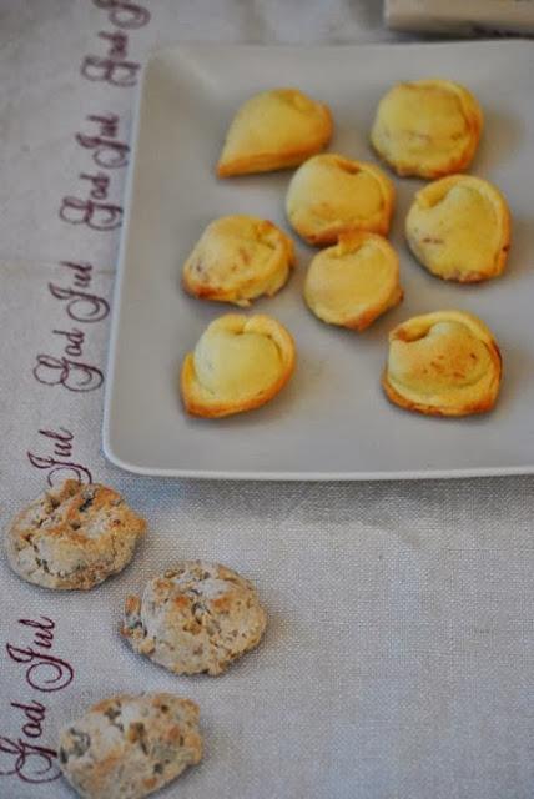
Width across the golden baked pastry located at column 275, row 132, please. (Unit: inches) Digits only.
1.4
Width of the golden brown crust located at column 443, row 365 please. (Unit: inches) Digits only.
1.9
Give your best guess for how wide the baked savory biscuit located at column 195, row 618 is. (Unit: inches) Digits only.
2.1
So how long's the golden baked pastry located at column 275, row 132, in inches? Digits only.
2.2
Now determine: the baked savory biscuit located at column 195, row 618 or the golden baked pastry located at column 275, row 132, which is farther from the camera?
golden baked pastry
